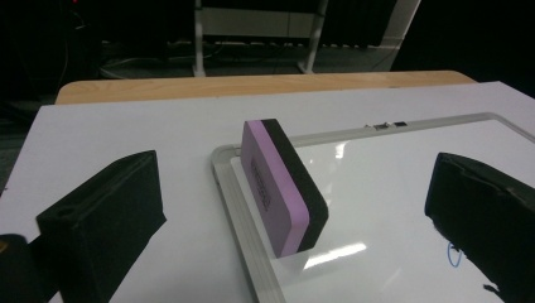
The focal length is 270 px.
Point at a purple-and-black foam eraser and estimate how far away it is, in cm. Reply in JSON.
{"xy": [288, 198], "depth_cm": 17.5}
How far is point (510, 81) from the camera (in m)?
0.712
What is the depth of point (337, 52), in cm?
230.4
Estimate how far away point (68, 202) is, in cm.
6.0
